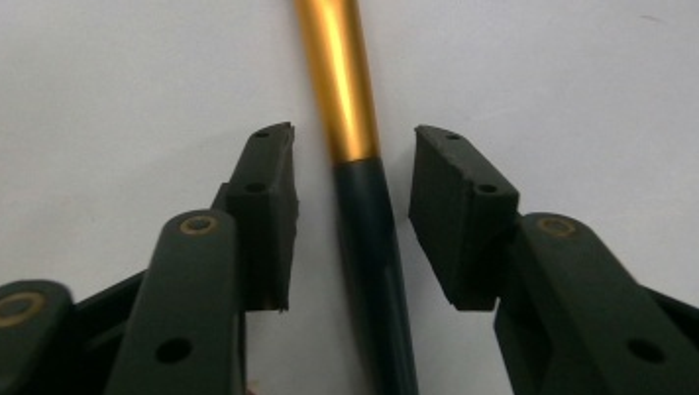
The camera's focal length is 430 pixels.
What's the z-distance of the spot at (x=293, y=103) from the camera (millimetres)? It's 109 millimetres away.
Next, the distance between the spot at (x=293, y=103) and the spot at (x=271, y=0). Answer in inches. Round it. approx 1 inch
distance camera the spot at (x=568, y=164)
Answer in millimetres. Maybe 121 millimetres.
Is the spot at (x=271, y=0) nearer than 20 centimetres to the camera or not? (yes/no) Yes.
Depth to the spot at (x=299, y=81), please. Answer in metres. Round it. 0.11 metres from the camera.
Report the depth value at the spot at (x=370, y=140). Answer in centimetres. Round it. Depth: 10 centimetres.
